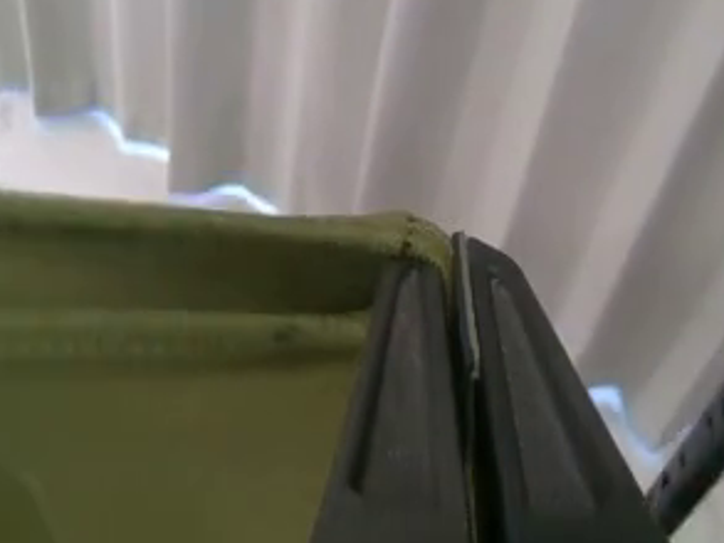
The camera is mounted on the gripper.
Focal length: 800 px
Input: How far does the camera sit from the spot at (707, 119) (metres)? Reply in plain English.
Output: 1.0 metres.
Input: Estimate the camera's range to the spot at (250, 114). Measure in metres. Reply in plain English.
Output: 1.5 metres.
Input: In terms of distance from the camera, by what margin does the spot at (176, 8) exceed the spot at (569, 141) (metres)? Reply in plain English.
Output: I'd say 0.2 metres.
